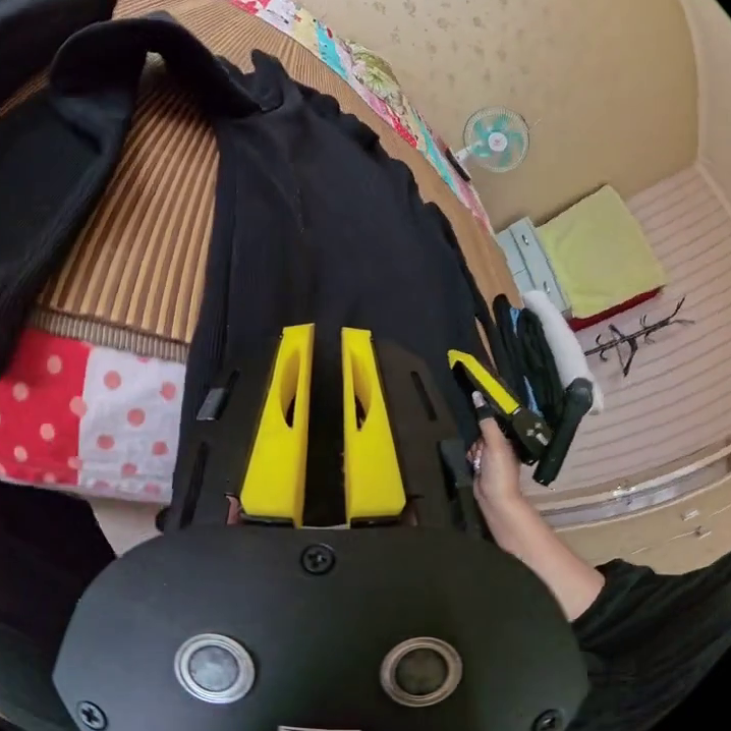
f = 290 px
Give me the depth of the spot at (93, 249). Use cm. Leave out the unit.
13.4

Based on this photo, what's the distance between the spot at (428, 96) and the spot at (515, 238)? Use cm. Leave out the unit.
174.9

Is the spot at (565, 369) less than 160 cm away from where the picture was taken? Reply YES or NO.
YES

